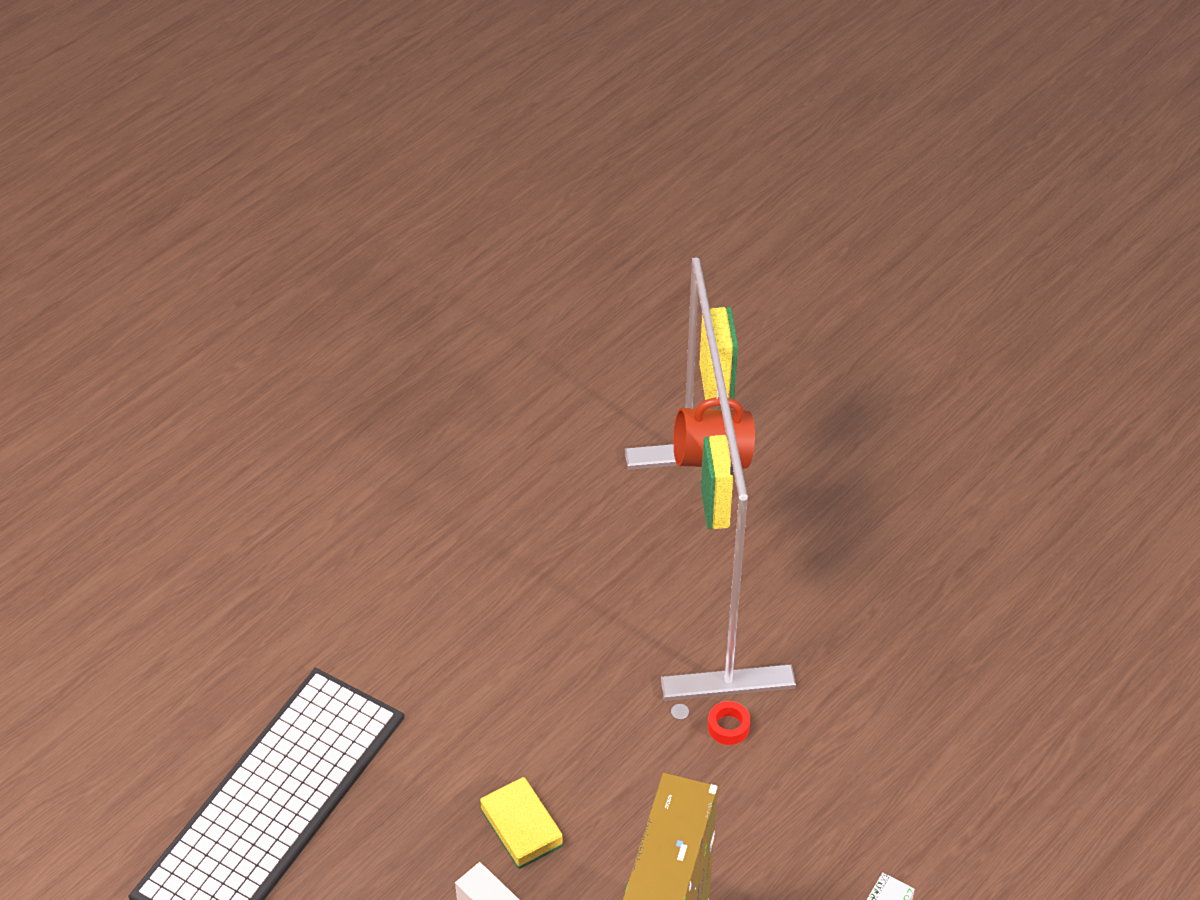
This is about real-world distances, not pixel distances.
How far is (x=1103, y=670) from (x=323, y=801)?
3.119ft

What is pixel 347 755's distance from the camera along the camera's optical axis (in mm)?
2501

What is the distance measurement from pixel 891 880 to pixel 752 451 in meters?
0.53

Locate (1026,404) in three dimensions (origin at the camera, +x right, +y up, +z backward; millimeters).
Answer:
(574, 61, -2870)

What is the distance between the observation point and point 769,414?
285.9 cm

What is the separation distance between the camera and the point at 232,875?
2.40 metres

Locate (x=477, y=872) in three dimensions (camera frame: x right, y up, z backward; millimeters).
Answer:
(-135, -467, -2358)

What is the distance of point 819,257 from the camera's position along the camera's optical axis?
305.0cm

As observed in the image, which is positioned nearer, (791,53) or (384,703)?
(384,703)

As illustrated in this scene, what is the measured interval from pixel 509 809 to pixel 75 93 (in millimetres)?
1456

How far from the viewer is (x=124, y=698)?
2.57 m

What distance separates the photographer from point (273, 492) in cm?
277.3

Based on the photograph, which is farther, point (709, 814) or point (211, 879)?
point (211, 879)

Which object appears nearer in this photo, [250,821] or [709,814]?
[709,814]

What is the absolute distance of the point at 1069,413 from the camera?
9.383 feet

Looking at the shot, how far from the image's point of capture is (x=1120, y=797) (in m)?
2.48

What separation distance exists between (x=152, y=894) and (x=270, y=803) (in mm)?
167
